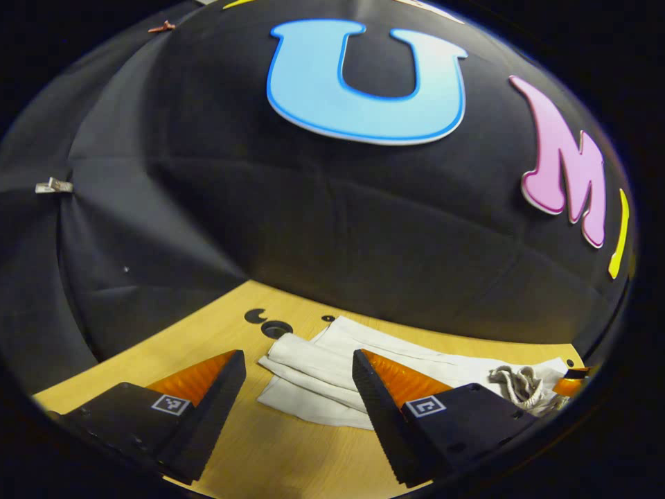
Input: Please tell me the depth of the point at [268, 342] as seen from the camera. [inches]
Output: 12.5 in
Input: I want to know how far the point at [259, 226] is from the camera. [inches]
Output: 15.2 in
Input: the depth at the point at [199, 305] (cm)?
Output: 45.8 cm
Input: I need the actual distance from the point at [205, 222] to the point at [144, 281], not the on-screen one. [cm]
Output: 24.8 cm
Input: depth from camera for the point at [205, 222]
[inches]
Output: 15.9 in
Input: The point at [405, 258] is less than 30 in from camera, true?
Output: yes
